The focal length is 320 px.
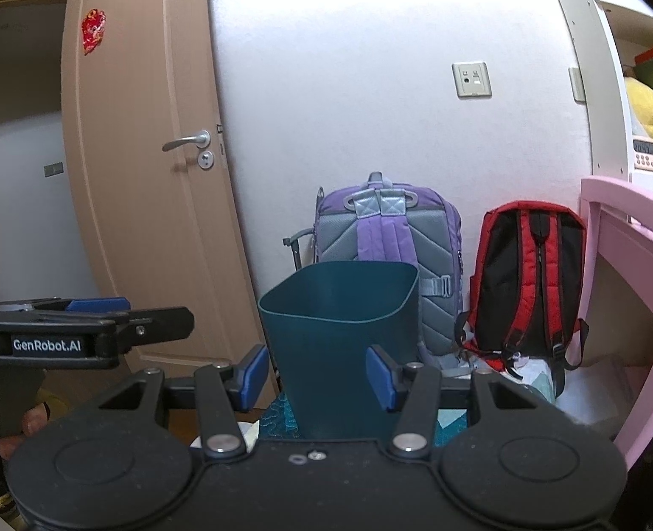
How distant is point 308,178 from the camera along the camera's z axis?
84.9 cm

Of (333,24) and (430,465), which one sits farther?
(333,24)

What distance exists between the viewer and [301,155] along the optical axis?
32.75 inches

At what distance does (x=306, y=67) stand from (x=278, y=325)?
68.9 cm

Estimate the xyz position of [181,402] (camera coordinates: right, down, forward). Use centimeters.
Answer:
(-4.5, 4.2, 8.4)

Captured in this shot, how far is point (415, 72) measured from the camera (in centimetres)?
62.9

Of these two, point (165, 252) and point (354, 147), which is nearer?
point (354, 147)

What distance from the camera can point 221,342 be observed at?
41.49 inches

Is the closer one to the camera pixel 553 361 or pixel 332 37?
pixel 553 361

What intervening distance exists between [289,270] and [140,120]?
70.9 centimetres

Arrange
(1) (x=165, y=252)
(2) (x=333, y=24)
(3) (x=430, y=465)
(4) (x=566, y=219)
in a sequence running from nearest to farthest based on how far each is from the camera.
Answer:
(3) (x=430, y=465) < (4) (x=566, y=219) < (2) (x=333, y=24) < (1) (x=165, y=252)

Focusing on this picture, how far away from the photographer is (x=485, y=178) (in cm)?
65.0

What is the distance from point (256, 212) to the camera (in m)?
0.957

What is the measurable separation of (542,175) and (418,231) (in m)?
0.350

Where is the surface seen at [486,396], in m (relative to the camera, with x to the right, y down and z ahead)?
(0.043, 0.035, 0.071)

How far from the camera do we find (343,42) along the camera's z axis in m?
0.665

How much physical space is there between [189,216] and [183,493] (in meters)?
0.972

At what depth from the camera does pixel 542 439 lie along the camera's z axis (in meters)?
0.047

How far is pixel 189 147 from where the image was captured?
826mm

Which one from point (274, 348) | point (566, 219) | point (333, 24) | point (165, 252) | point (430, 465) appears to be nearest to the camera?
point (430, 465)

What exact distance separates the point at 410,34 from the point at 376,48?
96mm

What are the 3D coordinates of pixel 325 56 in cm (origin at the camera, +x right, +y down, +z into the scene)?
(-0.1, -55.2, 69.7)

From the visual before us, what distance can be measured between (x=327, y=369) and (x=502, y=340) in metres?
0.441
